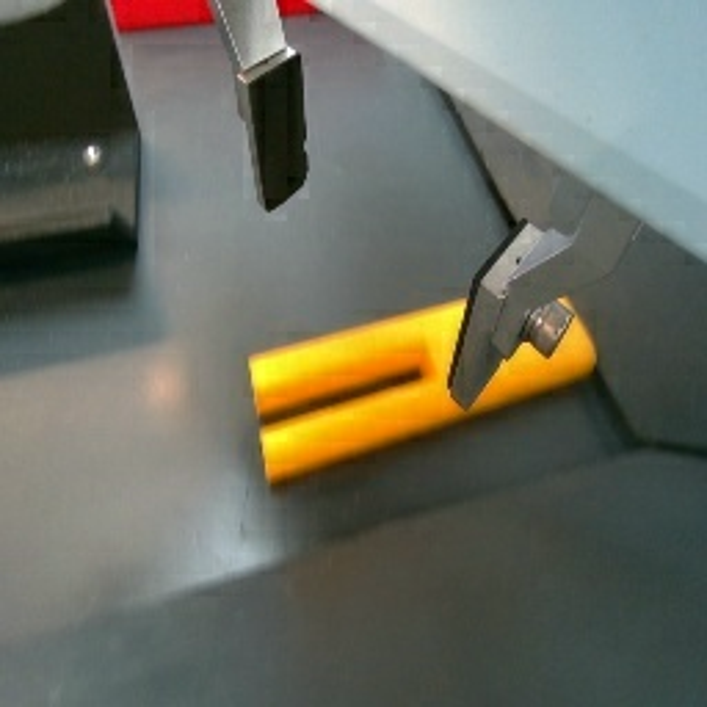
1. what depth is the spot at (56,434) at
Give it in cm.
17.6 cm
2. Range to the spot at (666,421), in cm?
17.2 cm
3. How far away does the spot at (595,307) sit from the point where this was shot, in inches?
7.9 in
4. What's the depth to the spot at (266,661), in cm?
11.1 cm
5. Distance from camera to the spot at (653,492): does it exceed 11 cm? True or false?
true
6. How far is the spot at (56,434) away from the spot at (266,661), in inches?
4.9 in
